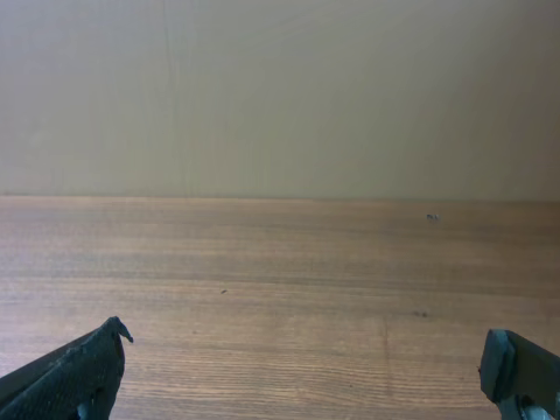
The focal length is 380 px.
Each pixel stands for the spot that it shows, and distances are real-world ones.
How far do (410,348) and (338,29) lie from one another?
426 millimetres

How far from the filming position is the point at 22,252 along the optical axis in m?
0.509

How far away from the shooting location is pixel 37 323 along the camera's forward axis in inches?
15.20

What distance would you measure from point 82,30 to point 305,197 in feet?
1.347

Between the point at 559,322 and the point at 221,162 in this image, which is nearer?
the point at 559,322

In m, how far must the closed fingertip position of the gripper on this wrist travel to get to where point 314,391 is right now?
0.234

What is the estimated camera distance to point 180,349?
1.140 feet

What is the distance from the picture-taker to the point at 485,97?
0.544 metres

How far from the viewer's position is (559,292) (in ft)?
1.287

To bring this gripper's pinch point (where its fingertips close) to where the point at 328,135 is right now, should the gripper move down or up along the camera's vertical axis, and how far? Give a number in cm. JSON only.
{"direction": "up", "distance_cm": 15.1}

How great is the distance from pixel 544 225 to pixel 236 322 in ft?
1.541

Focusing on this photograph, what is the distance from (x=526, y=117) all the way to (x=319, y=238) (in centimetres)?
37.4

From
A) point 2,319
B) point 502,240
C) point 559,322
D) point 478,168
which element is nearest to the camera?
point 559,322

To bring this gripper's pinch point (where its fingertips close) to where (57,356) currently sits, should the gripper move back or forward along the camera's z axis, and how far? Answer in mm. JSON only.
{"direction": "back", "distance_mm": 17}

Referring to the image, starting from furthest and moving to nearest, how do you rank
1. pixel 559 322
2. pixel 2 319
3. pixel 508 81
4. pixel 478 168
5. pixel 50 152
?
pixel 50 152 → pixel 478 168 → pixel 508 81 → pixel 2 319 → pixel 559 322

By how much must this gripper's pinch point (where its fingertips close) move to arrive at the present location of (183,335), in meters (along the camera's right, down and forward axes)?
(-0.097, 0.083, 0.268)

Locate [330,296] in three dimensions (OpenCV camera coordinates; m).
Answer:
(0.056, 0.094, 0.404)

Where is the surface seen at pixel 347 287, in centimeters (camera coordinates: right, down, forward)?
(7.6, 8.7, 41.8)

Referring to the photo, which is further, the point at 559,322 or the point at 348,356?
the point at 559,322

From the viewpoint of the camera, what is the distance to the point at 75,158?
2.130 feet

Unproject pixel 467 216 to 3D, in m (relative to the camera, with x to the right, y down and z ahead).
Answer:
(0.289, 0.010, 0.560)

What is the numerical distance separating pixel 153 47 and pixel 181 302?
0.376 metres

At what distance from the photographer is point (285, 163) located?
62.0cm

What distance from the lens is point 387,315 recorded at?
373 mm

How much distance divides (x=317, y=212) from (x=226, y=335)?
278mm

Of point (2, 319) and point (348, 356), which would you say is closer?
point (348, 356)

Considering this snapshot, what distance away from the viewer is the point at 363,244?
50.0cm
